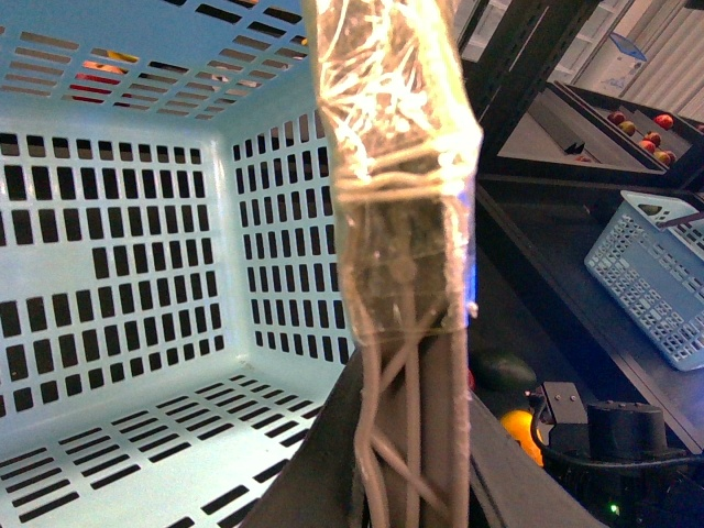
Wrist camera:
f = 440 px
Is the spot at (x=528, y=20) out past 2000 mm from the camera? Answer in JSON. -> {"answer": false}
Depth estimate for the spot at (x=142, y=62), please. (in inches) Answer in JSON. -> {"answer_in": 9}
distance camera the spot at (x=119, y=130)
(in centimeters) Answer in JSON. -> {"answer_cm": 29}
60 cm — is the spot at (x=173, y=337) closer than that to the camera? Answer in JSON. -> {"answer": true}
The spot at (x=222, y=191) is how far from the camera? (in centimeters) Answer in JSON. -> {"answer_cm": 35}
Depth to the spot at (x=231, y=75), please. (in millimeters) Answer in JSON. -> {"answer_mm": 249}
